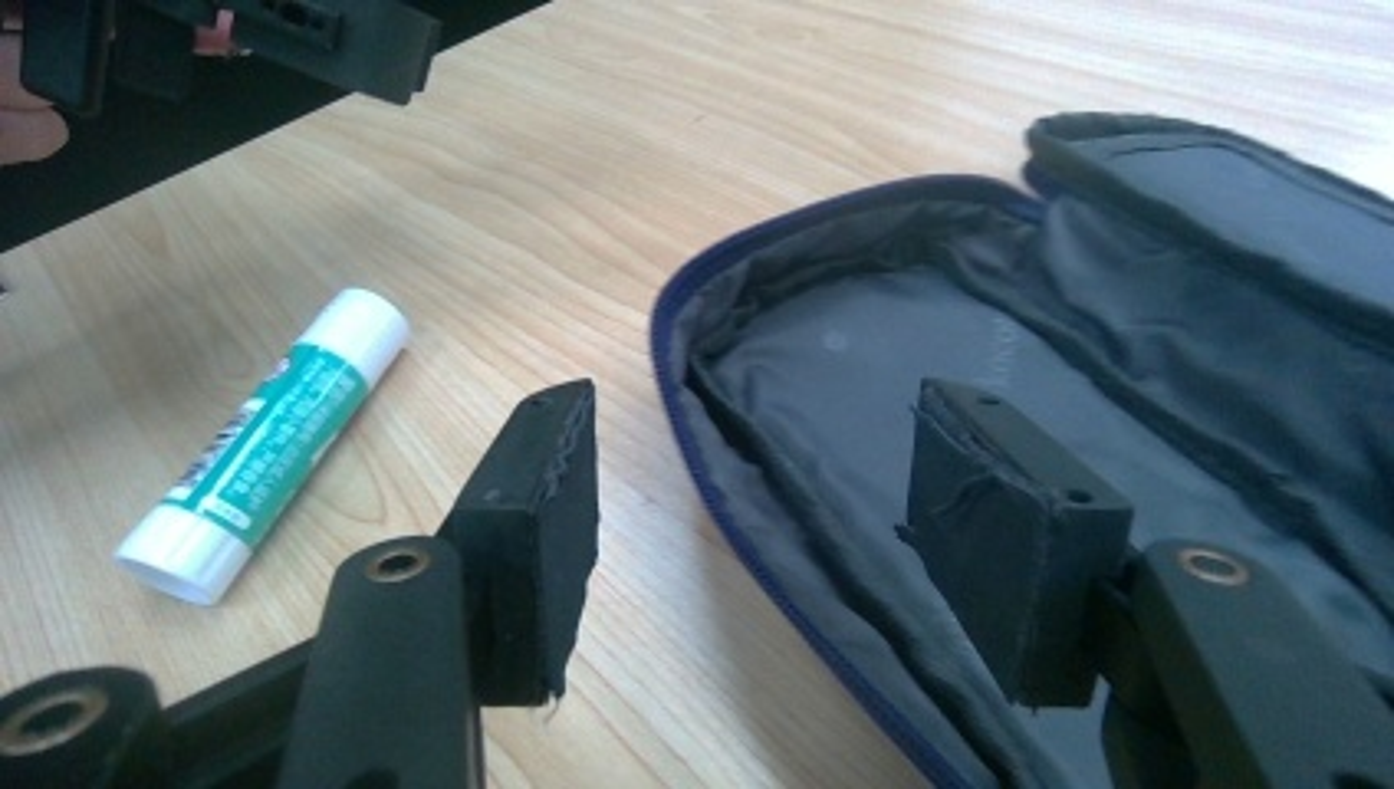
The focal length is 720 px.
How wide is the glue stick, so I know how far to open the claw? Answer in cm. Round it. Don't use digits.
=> two centimetres
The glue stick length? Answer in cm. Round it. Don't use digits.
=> ten centimetres
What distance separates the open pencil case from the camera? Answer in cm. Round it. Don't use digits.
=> twenty-one centimetres
